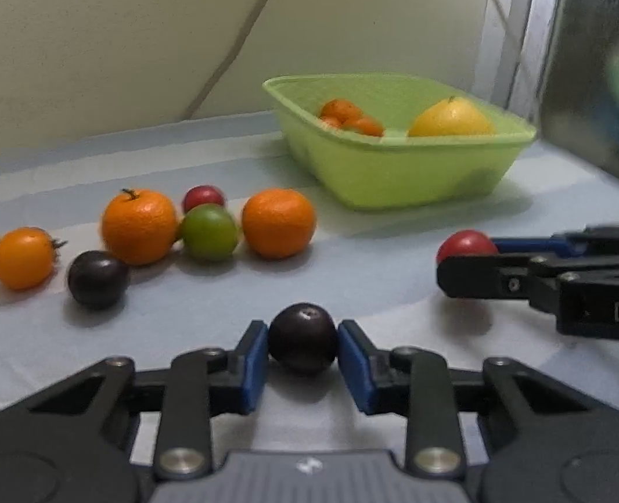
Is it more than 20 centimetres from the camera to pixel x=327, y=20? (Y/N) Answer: Y
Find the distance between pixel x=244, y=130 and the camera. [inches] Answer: The depth is 15.7 inches.
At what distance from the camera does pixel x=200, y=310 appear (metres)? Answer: 0.192 metres, roughly.
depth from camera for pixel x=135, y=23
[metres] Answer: About 0.348 metres.
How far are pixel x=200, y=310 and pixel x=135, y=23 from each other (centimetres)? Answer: Just about 31.2 centimetres.
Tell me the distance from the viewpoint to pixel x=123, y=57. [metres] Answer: Maybe 0.362 metres.
